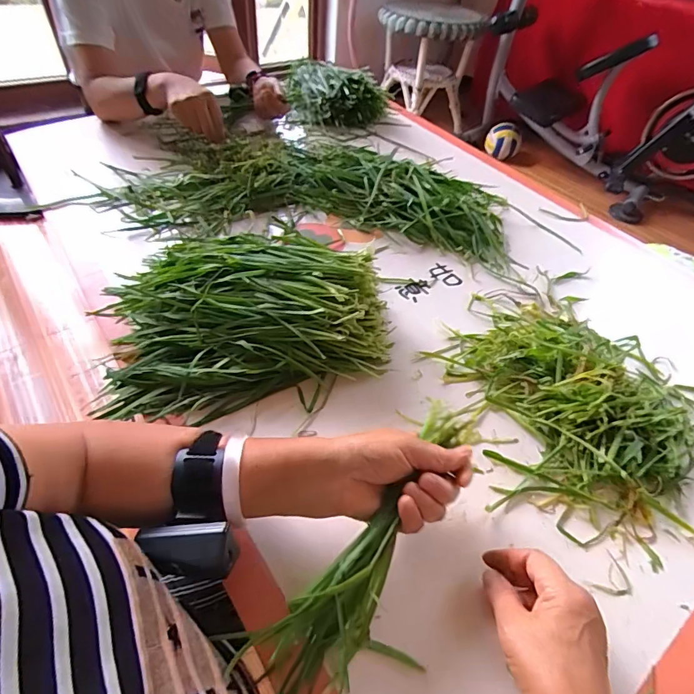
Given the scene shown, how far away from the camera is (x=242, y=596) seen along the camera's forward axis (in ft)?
1.165

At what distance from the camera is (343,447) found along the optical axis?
0.339 meters

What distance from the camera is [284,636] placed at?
303 mm

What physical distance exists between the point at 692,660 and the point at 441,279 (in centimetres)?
46.7

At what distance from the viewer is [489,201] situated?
2.501 ft

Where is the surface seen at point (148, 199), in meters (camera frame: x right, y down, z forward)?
(-0.314, -0.234, 0.687)

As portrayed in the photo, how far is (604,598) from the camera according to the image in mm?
361

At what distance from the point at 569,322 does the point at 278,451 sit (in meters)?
0.422

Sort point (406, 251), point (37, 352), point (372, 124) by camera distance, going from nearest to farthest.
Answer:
point (406, 251) → point (372, 124) → point (37, 352)

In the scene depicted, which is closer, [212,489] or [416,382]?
[212,489]

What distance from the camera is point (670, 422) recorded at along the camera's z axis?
17.89 inches

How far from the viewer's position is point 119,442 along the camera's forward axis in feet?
1.076

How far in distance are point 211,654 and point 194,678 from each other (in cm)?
2.9

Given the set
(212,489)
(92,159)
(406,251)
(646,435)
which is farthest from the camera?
(92,159)

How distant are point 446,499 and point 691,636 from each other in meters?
0.225

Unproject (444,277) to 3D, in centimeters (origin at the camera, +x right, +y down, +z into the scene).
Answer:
(14.1, -10.1, 63.0)

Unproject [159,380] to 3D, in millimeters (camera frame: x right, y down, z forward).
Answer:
(-196, 35, 452)

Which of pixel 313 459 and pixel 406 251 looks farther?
pixel 406 251

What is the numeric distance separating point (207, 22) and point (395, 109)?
52.2 cm

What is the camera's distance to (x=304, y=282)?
0.484 m

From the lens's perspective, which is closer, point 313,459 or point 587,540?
point 313,459

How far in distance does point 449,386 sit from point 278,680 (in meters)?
0.319

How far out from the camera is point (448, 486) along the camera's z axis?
0.343 metres
